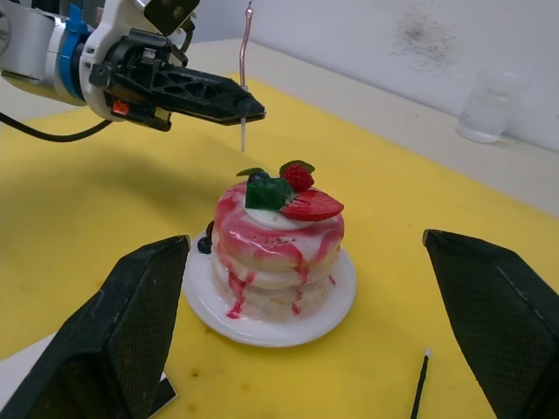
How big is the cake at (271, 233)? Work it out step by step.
Real span ≈ 8.5 cm
Opposite edges: (271, 177), (271, 320)
Span in pixels = 320 − 177 = 143 px
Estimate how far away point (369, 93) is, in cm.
64.6
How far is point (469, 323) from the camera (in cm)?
7.9
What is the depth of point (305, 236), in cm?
18.6
